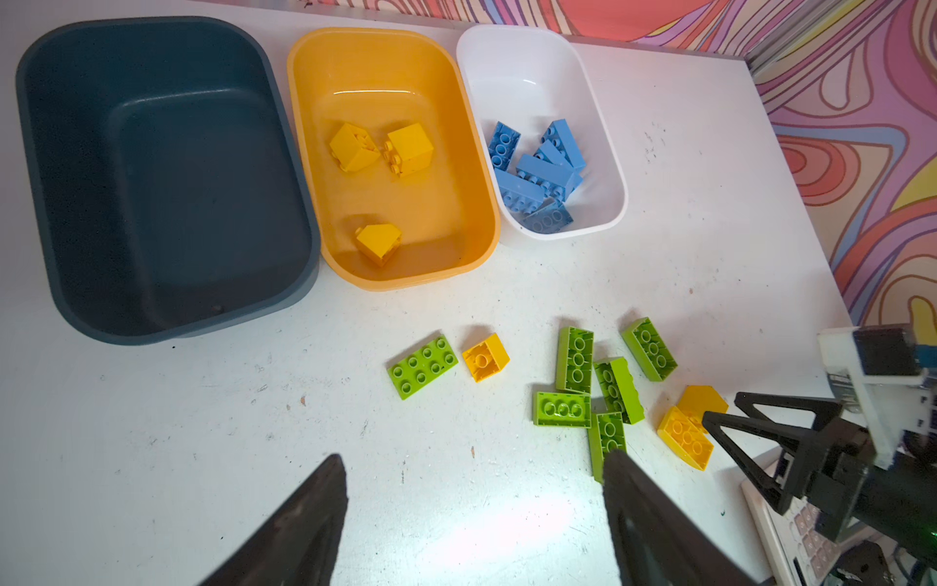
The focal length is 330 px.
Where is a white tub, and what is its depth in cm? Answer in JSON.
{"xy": [528, 86], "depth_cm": 44.6}
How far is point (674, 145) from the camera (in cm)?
51.1
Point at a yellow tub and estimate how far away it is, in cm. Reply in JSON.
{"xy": [372, 78], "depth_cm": 36.6}
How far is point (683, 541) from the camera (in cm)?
6.3
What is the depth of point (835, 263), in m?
0.59
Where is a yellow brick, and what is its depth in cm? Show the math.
Position in the image: (378, 237)
Edge pixels: (363, 227), (393, 251)
Apparent size = sqrt((393 - 363)**2 + (251 - 227)**2) = 38 px
Actual size ~ 3.5 cm
Distance from the camera = focal length * actual size / apparent size = 330 * 3.5 / 38 = 30.4 cm
